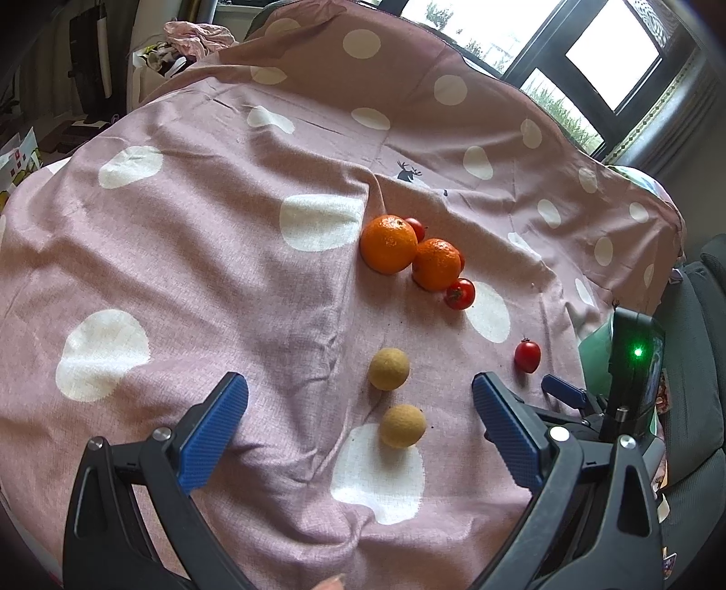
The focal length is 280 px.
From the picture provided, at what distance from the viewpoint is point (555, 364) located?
0.242 meters

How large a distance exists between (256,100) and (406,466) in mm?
428

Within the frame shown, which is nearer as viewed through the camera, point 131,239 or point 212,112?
point 131,239

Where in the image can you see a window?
(608, 59)

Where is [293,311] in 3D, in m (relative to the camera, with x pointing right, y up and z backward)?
(-0.040, -0.008, -0.154)

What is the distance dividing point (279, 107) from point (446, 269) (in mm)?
309

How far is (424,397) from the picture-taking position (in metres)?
0.180

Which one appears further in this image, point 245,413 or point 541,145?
point 541,145

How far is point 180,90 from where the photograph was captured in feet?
0.771

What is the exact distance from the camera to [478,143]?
0.408 m

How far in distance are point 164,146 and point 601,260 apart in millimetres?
787

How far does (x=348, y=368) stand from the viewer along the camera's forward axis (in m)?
0.160

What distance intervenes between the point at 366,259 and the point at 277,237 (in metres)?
0.068

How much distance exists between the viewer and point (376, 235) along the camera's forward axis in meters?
0.198

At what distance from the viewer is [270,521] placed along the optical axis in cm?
8.8

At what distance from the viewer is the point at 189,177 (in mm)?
186

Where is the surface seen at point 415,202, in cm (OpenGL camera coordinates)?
(5.0, 9.2, -25.6)

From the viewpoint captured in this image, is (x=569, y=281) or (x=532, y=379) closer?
(x=532, y=379)
